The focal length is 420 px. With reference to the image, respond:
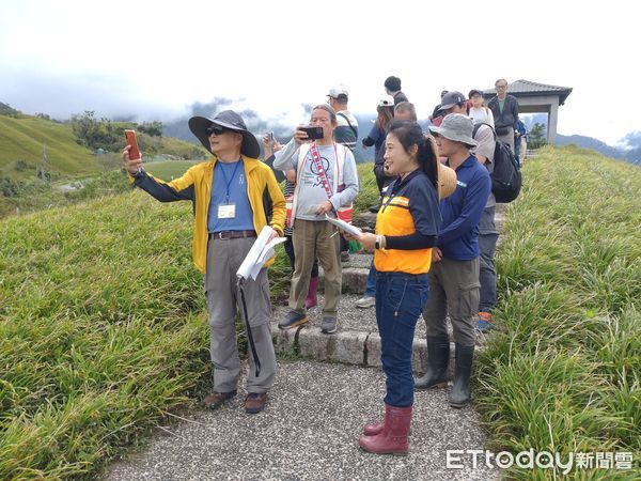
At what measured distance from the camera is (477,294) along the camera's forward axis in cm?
327

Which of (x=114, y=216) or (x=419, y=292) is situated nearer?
(x=419, y=292)

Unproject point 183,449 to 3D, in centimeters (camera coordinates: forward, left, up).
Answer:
(291, 95, -144)

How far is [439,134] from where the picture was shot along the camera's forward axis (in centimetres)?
319

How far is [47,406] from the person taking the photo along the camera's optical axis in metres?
2.95

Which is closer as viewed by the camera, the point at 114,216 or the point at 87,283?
the point at 87,283

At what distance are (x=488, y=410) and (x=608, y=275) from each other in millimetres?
2148

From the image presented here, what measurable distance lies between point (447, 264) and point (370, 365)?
1.26m

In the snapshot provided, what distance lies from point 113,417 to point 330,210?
2.41m

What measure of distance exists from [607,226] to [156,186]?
226 inches

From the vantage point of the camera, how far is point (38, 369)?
3238mm

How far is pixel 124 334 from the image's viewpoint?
3707 millimetres

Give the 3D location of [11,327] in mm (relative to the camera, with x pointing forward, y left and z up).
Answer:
(3451, 2539, -715)

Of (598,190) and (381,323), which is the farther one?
(598,190)

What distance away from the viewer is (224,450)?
2.89 meters

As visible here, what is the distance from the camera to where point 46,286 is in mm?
4223

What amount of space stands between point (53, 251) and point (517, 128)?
10.2m

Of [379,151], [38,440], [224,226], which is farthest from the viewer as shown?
[379,151]

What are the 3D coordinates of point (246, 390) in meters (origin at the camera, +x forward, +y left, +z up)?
(3.52, 0.62, -1.26)

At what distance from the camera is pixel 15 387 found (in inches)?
118

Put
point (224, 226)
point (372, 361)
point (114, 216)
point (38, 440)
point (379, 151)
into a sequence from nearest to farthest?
point (38, 440) → point (224, 226) → point (372, 361) → point (379, 151) → point (114, 216)

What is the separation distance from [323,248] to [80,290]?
7.98 feet

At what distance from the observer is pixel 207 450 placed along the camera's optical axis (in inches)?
114
